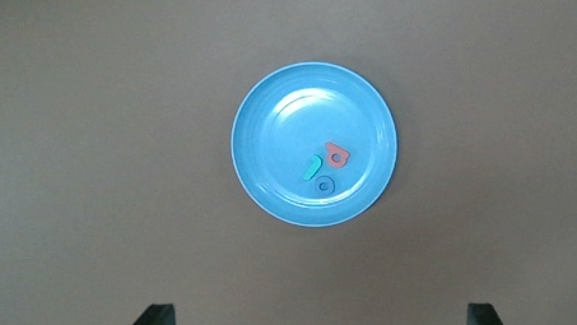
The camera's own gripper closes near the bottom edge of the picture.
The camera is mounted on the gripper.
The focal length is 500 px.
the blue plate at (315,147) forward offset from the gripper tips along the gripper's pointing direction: 444 millimeters
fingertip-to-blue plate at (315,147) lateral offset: 38 millimeters to the left
